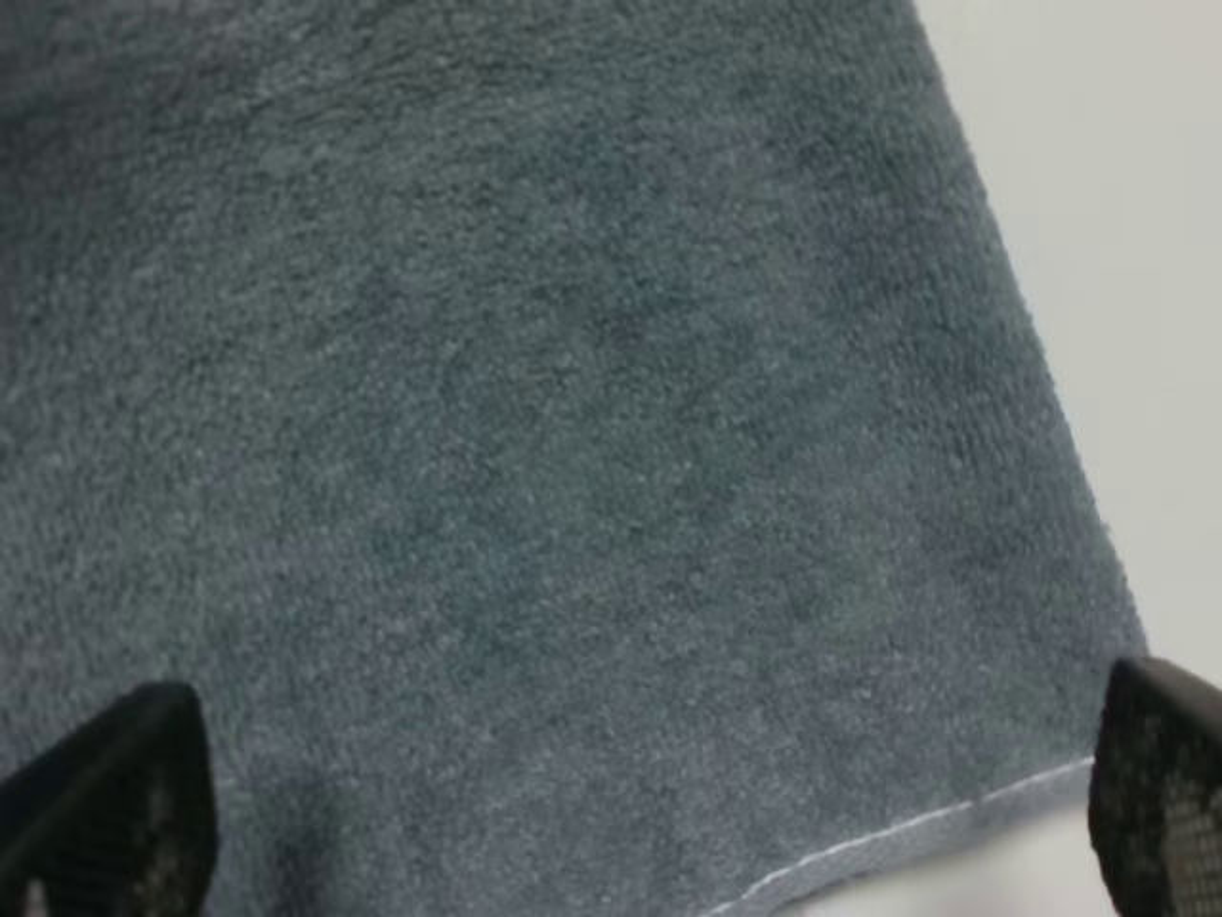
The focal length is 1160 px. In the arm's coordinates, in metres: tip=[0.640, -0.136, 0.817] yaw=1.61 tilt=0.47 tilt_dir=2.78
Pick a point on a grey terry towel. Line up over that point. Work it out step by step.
Grey terry towel: pixel (527, 392)
Where the gripper would land: (552, 676)
Offset right in the image ≈ -0.004 m
Offset up in the image ≈ 0.041 m
Image right, in the arm's axes = (cos(yaw), sin(yaw)) = (cos(1.61), sin(1.61)) = (-0.039, 0.999)
Image up, in the arm's axes = (-sin(yaw), cos(yaw)) = (-0.999, -0.039)
Move = offset right * image right + offset up * image up = -0.004 * (-0.039, 0.999) + 0.041 * (-0.999, -0.039) = (-0.041, -0.006) m
Target = tip + move = (0.640, -0.136) + (-0.041, -0.006) = (0.599, -0.142) m
Length of the move = sqrt((-0.041)^2 + (-0.006)^2) = 0.041 m
Already lined up (within 0.02 m)? 0.041 >= 0.02, so no
